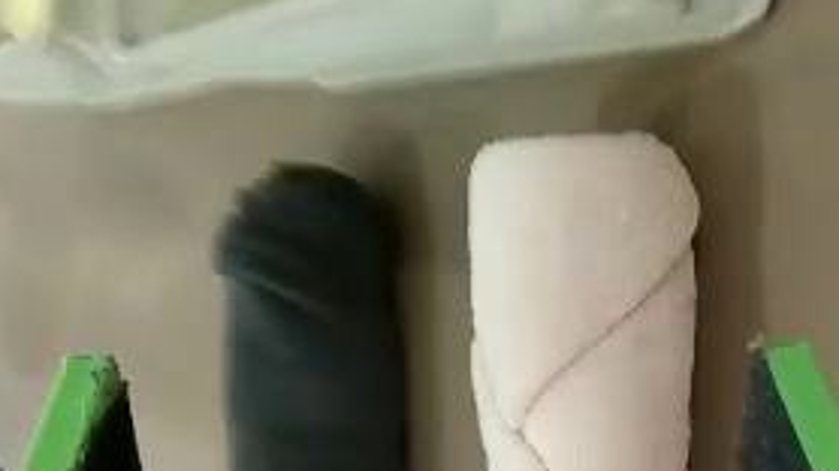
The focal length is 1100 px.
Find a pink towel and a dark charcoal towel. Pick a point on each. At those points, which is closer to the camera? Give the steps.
Pink towel: pixel (583, 218), depth ~ 34.3 cm
Dark charcoal towel: pixel (309, 246), depth ~ 46.7 cm
Comparison: 34.3 < 46.7
Closer to the camera: pink towel
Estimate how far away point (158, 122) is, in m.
0.693
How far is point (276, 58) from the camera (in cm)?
45.2
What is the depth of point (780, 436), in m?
0.120
